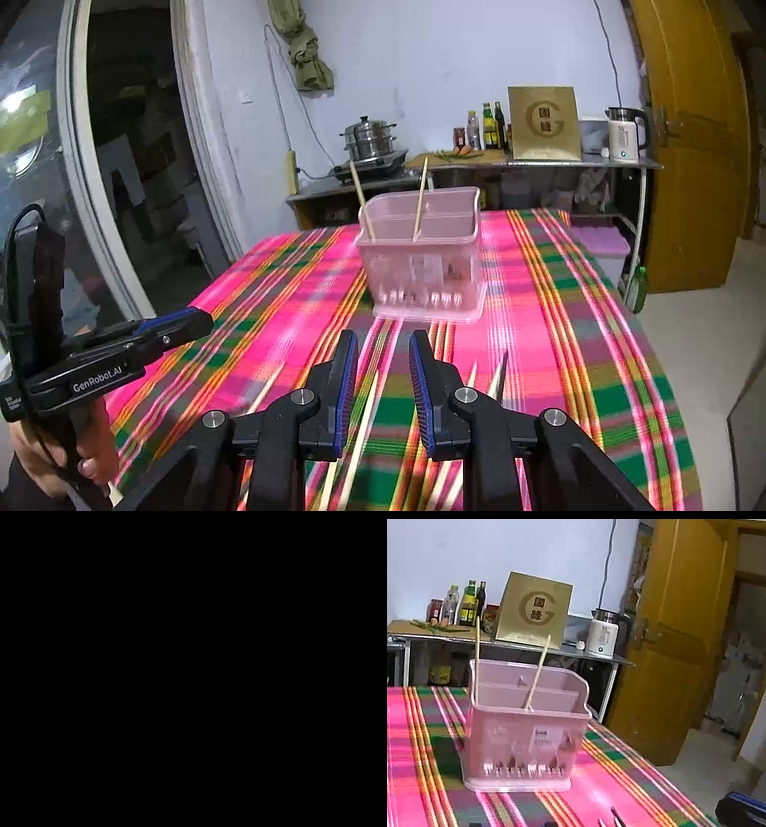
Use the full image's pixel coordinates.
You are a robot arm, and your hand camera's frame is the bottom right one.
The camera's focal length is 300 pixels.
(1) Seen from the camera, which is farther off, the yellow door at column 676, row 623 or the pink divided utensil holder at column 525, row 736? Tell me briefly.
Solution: The yellow door, by depth.
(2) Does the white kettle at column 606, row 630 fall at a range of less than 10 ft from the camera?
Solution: yes
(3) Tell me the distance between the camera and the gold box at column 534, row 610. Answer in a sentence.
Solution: It's 4 ft away.
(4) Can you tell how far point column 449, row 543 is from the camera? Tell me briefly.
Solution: 5 ft.
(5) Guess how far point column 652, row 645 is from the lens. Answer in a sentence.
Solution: I'd say 6 ft.
